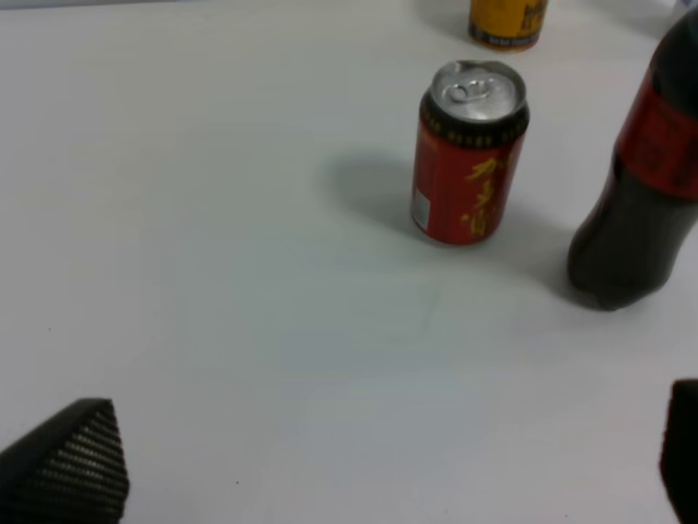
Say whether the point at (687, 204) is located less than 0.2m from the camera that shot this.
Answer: No
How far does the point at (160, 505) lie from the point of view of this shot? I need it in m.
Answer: 0.349
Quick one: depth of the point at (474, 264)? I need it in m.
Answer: 0.445
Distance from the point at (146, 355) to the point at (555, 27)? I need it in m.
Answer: 0.468
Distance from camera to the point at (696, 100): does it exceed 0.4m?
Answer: No
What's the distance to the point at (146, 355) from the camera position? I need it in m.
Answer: 0.406
